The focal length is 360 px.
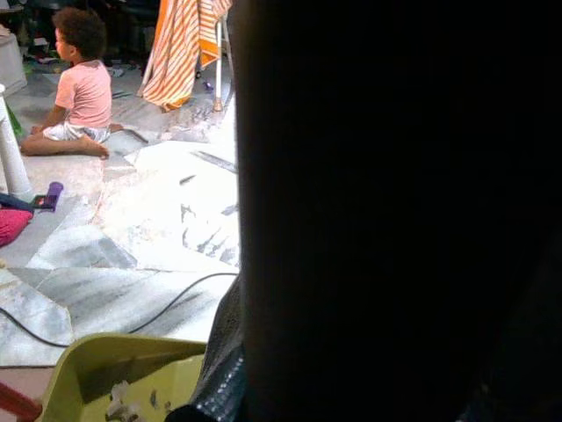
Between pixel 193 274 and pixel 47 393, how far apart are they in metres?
0.609

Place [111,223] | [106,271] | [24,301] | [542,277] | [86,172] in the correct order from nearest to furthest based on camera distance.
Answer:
[542,277] → [24,301] → [106,271] → [111,223] → [86,172]

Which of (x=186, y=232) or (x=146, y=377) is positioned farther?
(x=186, y=232)

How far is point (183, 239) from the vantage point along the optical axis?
1217 millimetres

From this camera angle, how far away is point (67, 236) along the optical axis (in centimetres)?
114.5

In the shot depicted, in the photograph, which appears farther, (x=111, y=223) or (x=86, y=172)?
(x=86, y=172)

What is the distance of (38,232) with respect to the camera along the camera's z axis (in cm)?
113.9

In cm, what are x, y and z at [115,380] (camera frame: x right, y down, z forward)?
(-27.9, 29.1, 59.2)

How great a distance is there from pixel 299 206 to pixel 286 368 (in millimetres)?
30

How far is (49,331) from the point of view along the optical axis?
885 mm

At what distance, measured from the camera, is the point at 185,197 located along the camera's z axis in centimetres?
141.5

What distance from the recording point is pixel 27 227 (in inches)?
45.27

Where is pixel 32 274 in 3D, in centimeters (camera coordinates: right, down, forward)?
(-71.1, 19.5, 100.8)

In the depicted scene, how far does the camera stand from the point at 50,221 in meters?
1.188

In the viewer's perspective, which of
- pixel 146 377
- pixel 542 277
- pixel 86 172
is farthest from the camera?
pixel 86 172

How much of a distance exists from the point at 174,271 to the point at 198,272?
75mm

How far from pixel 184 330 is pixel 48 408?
465 millimetres

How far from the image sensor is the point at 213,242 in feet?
4.037

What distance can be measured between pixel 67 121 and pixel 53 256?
72.8cm

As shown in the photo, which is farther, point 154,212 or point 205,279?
point 154,212

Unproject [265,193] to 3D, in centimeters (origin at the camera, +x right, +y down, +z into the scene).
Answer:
(-0.3, -0.2, 5.5)

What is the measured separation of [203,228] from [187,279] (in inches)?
9.73

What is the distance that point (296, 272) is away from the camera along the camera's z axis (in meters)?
0.058
